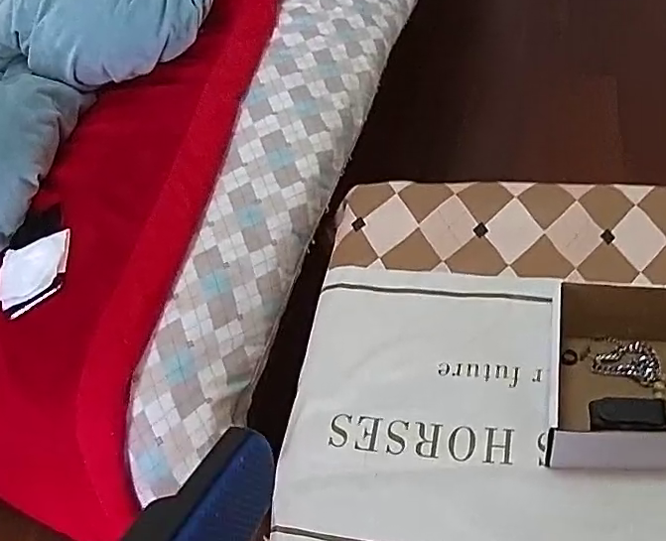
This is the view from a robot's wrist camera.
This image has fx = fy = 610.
(1) Give me the range from the camera to the point at (466, 168). Use meters.
Solution: 1.256
(2) Is the point at (405, 138) nearer to the point the photo was taken from than the point at (351, 426)?
Solution: Nope
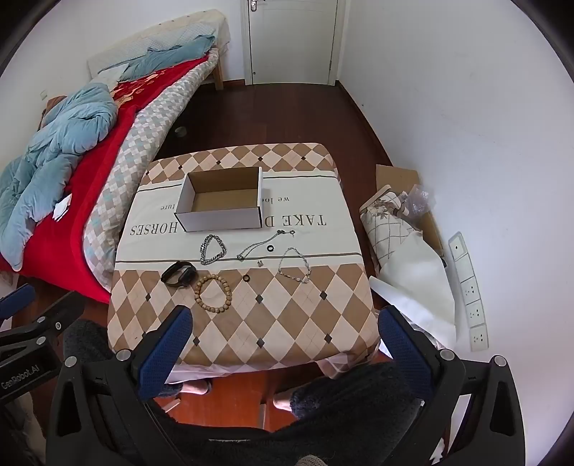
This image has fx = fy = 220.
(3) Give me the range from the camera to the point at (437, 314). Use meters.
Solution: 0.583
(4) Is the point at (206, 138) nearer to the point the photo was taken from than the point at (131, 230)?
Solution: Nope
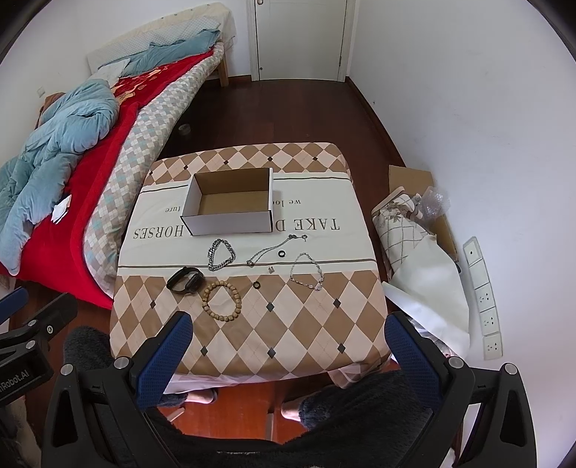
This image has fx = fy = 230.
(5) Give me the range from the camera to the point at (428, 215). Use meters.
Solution: 0.830
(6) Is the point at (271, 123) nearer to the point the photo was taken from than the point at (284, 369)?
Solution: Nope
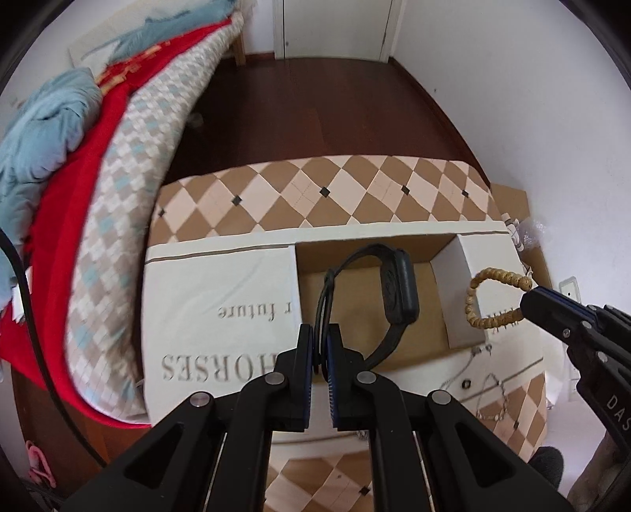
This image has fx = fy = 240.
(7) Give me the range from the camera to the point at (430, 347). Use meters.
Solution: 0.249
(8) Is the point at (320, 391) nearer to the point the photo was taken from than the point at (448, 164)?
Solution: Yep
